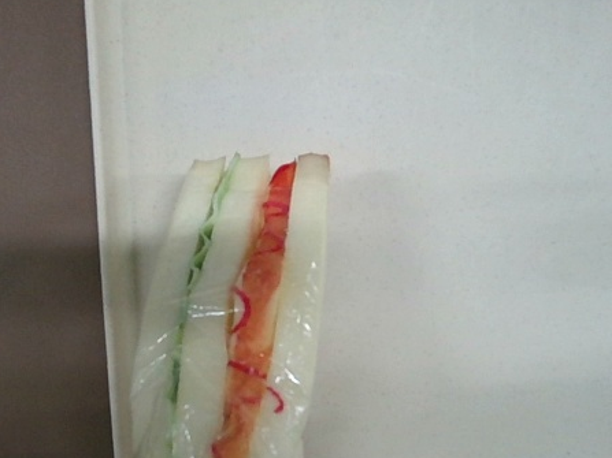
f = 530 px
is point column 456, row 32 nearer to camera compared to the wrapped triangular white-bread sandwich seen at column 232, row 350 no
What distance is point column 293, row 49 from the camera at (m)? 0.216 meters
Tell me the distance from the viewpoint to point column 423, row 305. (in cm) 22.9 centimeters
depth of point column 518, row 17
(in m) 0.220 meters
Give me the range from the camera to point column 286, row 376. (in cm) 13.1 centimeters
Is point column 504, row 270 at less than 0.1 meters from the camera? no
